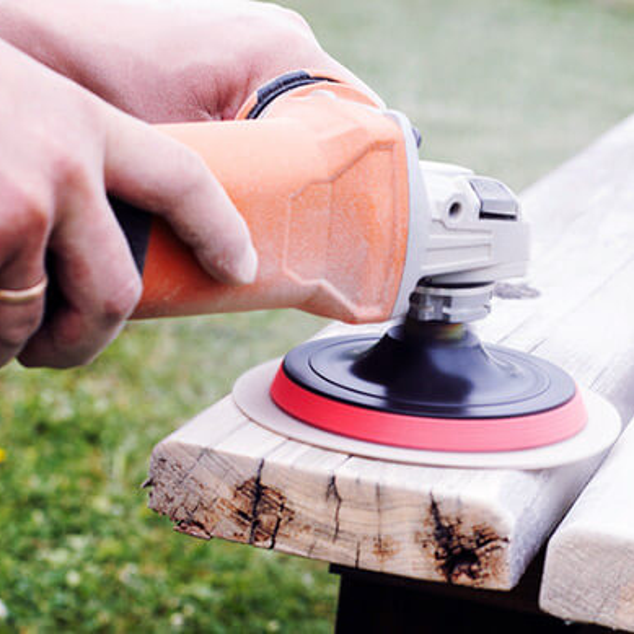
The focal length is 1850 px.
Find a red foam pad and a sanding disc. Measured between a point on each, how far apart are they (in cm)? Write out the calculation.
Red foam pad: pixel (429, 426), depth: about 73.6 cm
Sanding disc: pixel (486, 460), depth: about 72.3 cm
Gap across the image: about 2.5 cm
Depth gap = 73.6 - 72.3 = 1.3 cm
Straight-line distance = sqrt(gap across the image^2 + depth gap^2) = sqrt(2.5^2 + 1.3^2) = 2.8 cm
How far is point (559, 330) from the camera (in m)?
0.91
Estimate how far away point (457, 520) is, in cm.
68.5
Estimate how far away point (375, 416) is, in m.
0.74
